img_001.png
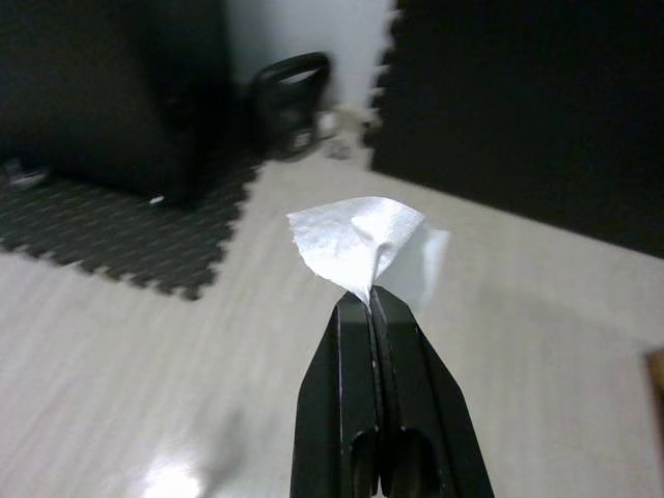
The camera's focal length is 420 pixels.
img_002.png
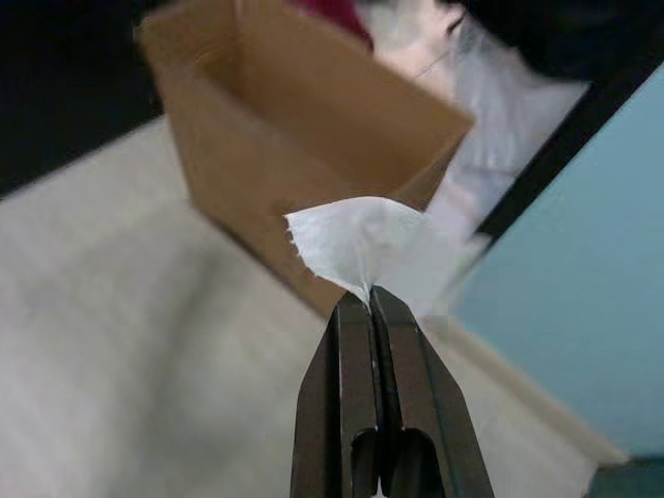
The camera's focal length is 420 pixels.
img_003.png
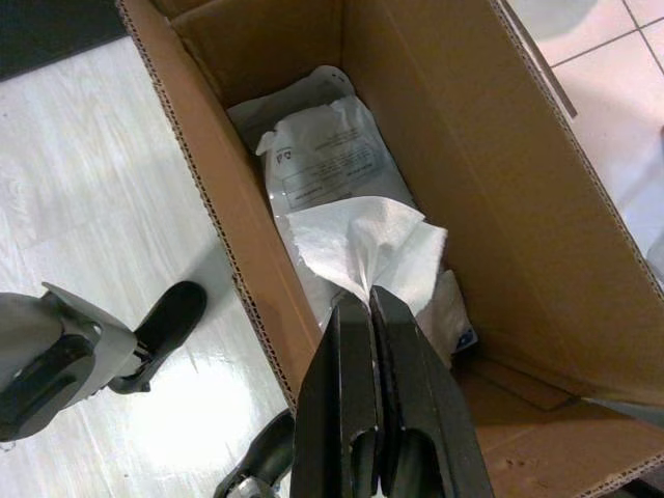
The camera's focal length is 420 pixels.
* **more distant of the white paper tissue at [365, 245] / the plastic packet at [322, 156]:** The plastic packet.
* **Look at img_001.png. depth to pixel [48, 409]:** 695 millimetres.
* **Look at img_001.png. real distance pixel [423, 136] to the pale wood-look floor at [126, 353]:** 713 millimetres.
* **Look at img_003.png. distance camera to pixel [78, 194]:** 632 millimetres.
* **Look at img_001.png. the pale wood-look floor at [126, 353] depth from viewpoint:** 754 millimetres.
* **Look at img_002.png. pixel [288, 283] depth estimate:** 826 millimetres.
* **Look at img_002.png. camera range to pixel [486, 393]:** 801 millimetres.
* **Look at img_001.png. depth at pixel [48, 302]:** 788 millimetres.
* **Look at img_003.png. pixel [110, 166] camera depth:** 637 millimetres.
